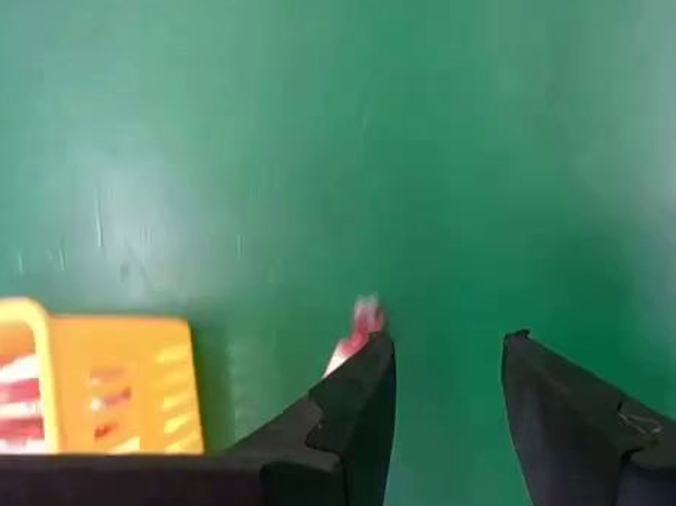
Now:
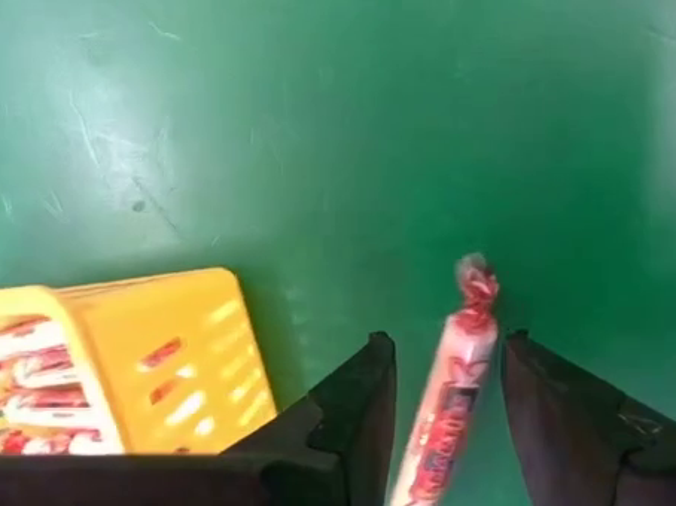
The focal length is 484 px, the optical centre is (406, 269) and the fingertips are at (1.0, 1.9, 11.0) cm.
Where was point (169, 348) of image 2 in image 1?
[121, 373]
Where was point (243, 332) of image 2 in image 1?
[185, 373]
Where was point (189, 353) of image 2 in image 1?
[137, 382]
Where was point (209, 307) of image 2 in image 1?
[162, 345]
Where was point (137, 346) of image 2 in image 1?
[95, 366]
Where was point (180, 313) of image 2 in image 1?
[138, 345]
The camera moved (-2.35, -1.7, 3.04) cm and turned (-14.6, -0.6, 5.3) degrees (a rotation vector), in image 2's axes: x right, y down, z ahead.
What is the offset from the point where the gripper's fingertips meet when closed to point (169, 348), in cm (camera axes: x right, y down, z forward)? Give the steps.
In image 1: (121, 373)
Lens distortion: small
Corrected for the turn = (121, 373) rotated by (14.6, 0.6, -5.3) degrees = (140, 273)
Parallax in y = 273 − 348 = -75 px
Pixels from centre = 273 − 269 = 4 px
Depth = (focal length × move down − pixels from centre × move ahead) ÷ parallax = (484 × (-1.7) − 4 × 3.04) ÷ (-75) = (-822.8 − 12.16) ÷ (-75) = -834.96 ÷ (-75) = 11.1 cm
Right of the camera = (x − centre x) × depth ÷ focal length = (169 − 406) × 11.1 ÷ 484 = -5.4 cm
Down from the camera = (y − centre y) × depth ÷ focal length = (348 − 269) × 11.1 ÷ 484 = 1.8 cm
Offset = (right, down, depth) − fingertips = (-5.4, 1.8, 11.1) − (1.0, 1.9, 11.0) = (-6.4, -0.1, 0.1) cm
Between the fingers? no
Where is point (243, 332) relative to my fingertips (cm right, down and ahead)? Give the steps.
In image 1: (185, 373)
Lens distortion: small
Corrected for the turn = (185, 373) rotated by (14.6, 0.6, -5.3) degrees = (201, 267)
Parallax in y = 267 − 332 = -65 px
Pixels from centre = 267 − 269 = -2 px
Depth = (focal length × move down − pixels from centre × move ahead) ÷ parallax = (484 × (-1.7) − (-2) × 3.04) ÷ (-65) = (-822.8 − (-6.08)) ÷ (-65) = -816.72 ÷ (-65) = 12.6 cm
Right of the camera = (x − centre x) × depth ÷ focal length = (243 − 406) × 12.6 ÷ 484 = -4.2 cm
Down from the camera = (y − centre y) × depth ÷ focal length = (332 − 269) × 12.6 ÷ 484 = 1.6 cm
Offset = (right, down, depth) − fingertips = (-4.2, 1.6, 12.6) − (1.0, 1.9, 11.0) = (-5.2, -0.3, 1.6) cm
Between the fingers? no
